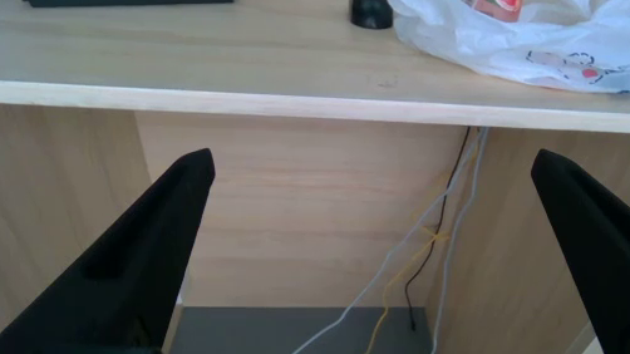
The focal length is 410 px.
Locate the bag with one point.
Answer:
[597,20]

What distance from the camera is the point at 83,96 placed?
1.042 ft

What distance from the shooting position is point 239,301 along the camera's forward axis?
1274 millimetres

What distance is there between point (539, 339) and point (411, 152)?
1.455ft

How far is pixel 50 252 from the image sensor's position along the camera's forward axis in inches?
25.63

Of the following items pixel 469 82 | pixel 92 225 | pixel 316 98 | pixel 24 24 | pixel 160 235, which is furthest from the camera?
pixel 92 225

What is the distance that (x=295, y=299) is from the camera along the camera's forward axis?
49.15 inches

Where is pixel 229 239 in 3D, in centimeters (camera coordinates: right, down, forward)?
(-22.1, 16.5, 109.6)

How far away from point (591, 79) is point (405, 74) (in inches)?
6.47

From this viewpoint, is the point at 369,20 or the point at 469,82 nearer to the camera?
the point at 469,82

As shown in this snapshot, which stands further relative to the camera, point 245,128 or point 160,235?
point 245,128

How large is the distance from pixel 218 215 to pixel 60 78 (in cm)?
74.2

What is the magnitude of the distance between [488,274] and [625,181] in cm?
40.0

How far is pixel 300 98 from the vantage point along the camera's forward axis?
0.315m

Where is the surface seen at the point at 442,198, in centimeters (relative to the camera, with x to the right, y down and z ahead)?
(31.1, 5.5, 96.9)

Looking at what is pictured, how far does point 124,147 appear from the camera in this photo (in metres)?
0.830

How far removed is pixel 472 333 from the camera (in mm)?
900

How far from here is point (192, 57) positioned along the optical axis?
0.373 m
